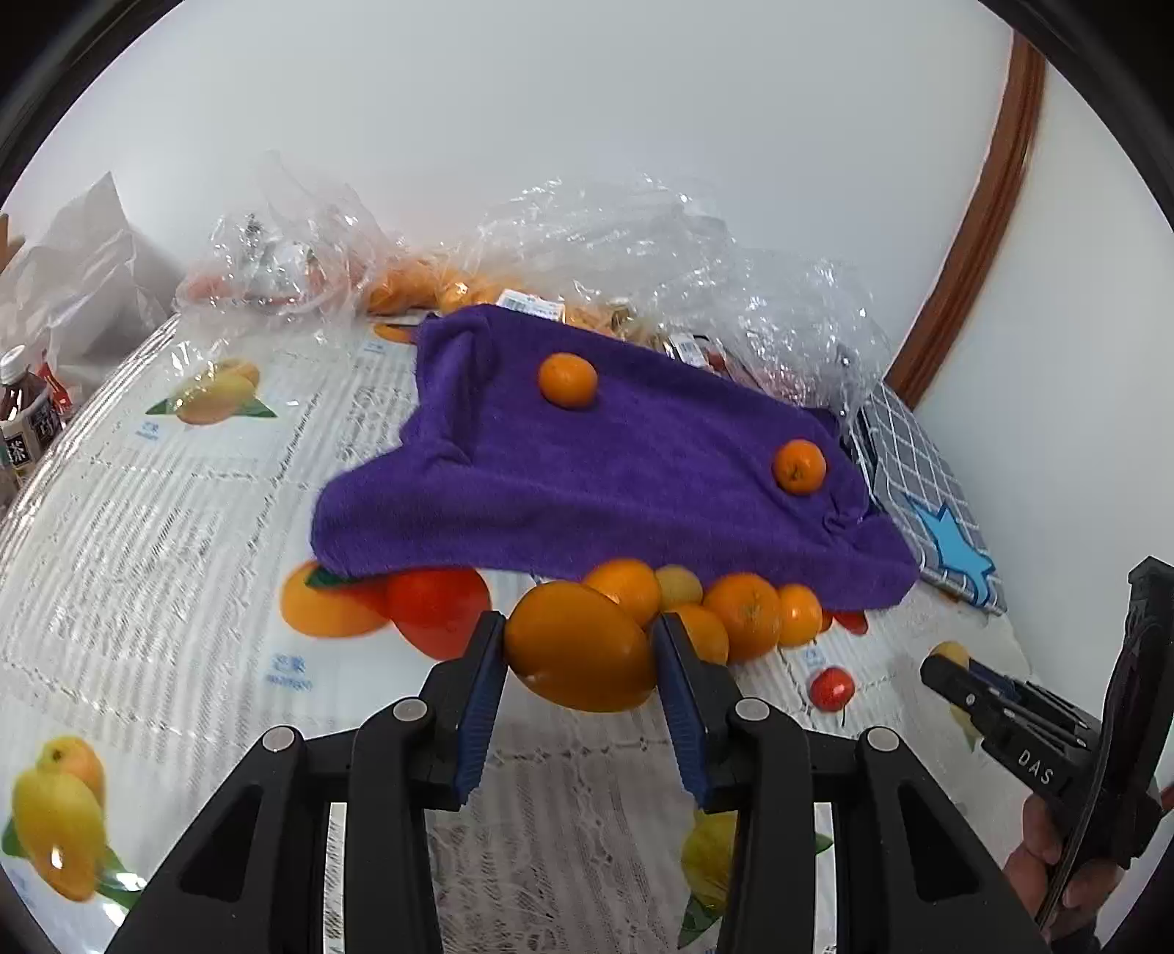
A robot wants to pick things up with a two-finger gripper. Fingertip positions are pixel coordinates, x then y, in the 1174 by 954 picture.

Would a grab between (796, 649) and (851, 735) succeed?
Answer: No

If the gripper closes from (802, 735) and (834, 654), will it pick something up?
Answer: Yes

